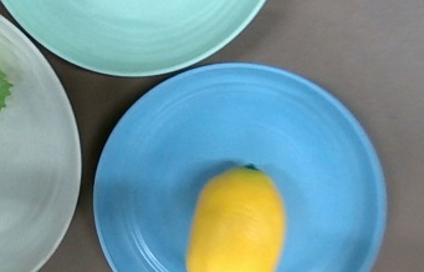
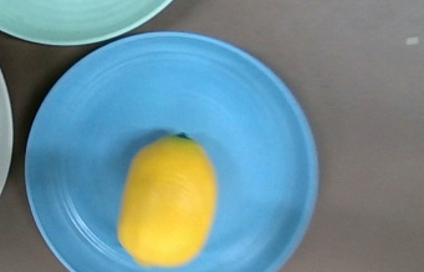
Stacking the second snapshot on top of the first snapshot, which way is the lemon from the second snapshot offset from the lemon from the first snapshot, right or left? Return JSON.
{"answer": "left"}
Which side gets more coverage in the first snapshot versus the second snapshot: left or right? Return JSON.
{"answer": "left"}
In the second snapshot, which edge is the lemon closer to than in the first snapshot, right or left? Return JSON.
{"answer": "left"}
